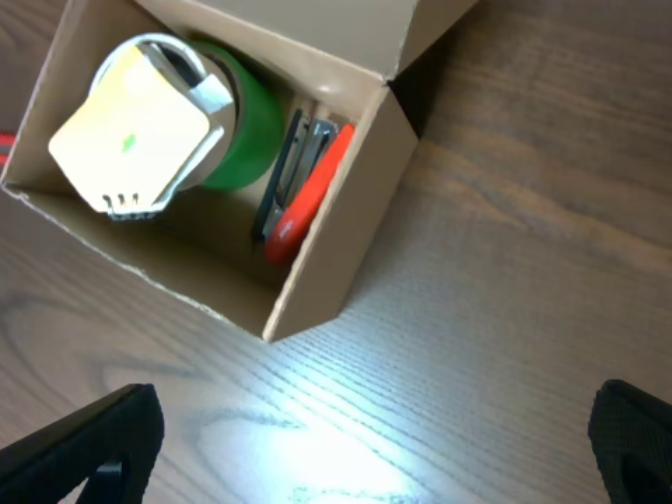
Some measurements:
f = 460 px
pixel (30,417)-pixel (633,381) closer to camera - Pixel (633,381)
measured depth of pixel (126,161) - 0.233 m
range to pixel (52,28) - 0.395 m
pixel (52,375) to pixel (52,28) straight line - 0.288 m
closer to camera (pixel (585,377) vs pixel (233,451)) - Pixel (585,377)
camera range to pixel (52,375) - 0.388 m
